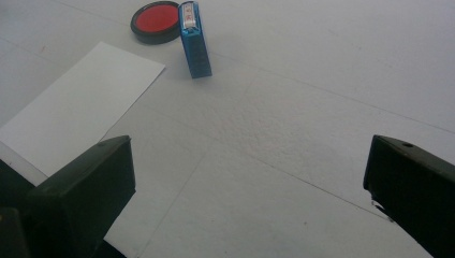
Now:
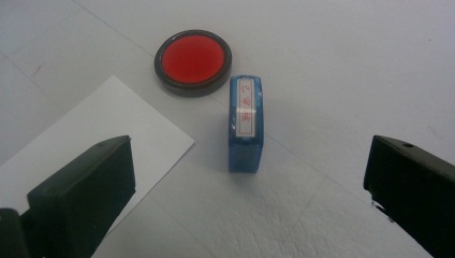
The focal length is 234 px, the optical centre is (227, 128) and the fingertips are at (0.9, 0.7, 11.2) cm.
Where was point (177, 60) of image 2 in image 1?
[146, 20]
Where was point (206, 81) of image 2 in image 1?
[168, 28]
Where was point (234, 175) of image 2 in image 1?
[196, 80]
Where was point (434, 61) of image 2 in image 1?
out of view
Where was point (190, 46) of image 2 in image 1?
[154, 11]
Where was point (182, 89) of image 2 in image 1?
[152, 36]
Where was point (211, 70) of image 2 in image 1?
[171, 21]
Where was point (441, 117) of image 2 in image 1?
[336, 24]
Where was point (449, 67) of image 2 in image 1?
out of view
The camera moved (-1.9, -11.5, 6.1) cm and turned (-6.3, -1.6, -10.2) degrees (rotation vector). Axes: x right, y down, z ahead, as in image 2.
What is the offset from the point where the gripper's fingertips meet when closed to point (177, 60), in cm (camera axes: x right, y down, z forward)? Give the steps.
In image 1: (146, 20)
Lens distortion: small
Without the rotation = (146, 20) rotated by (6.3, 1.6, 10.2) degrees = (172, -25)
Disparity in y = -25 - 60 = -85 px
Pixels from centre = -25 - 128 = -153 px
Depth = (focal length · move down - pixels from centre · move ahead) / disparity = (234 · (-11.5) - (-153) · 6.1) / (-85) = (-2691 - (-933.3)) / (-85) = -1757.7 / (-85) = 20.7 cm
Right of the camera = (x - centre x) · depth / focal length = (177 - 227) · 20.7 / 234 = -4.4 cm
Down from the camera = (y - centre y) · depth / focal length = (60 - 128) · 20.7 / 234 = -6.0 cm
Offset = (right, down, depth) - fingertips = (-4.4, -6.0, 20.7) - (0.9, 0.7, 11.2) = (-5.3, -6.7, 9.5) cm
Between the fingers? no
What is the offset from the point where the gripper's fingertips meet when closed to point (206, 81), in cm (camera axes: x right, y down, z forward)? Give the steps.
In image 1: (168, 28)
Lens distortion: small
Without the rotation = (168, 28) rotated by (6.3, 1.6, 10.2) degrees = (194, -12)
Disparity in y = -12 - 81 = -93 px
Pixels from centre = -12 - 128 = -140 px
Depth = (focal length · move down - pixels from centre · move ahead) / disparity = (234 · (-11.5) - (-140) · 6.1) / (-93) = (-2691 - (-854)) / (-93) = -1837 / (-93) = 19.8 cm
Right of the camera = (x - centre x) · depth / focal length = (206 - 227) · 19.8 / 234 = -1.8 cm
Down from the camera = (y - centre y) · depth / focal length = (81 - 128) · 19.8 / 234 = -4.0 cm
Offset = (right, down, depth) - fingertips = (-1.8, -4.0, 19.8) - (0.9, 0.7, 11.2) = (-2.7, -4.7, 8.6) cm
Between the fingers? no
